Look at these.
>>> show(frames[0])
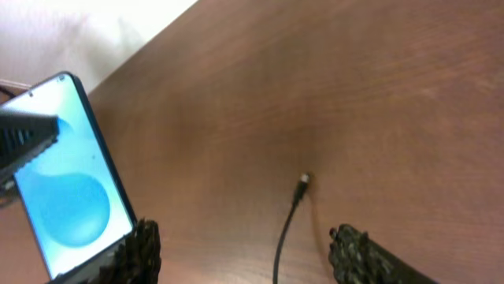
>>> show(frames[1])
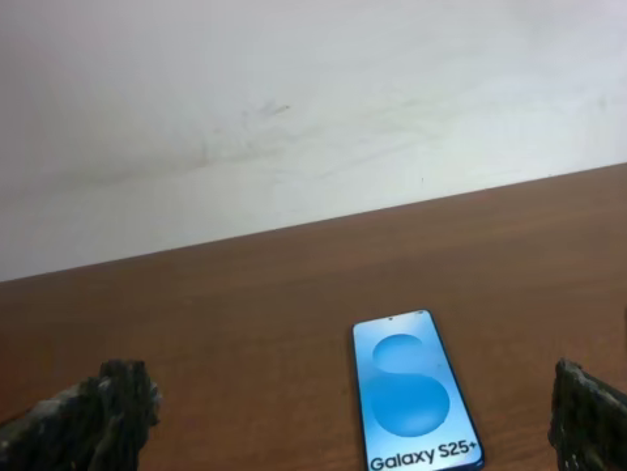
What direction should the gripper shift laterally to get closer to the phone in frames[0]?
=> Left
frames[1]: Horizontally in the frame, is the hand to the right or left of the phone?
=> Left
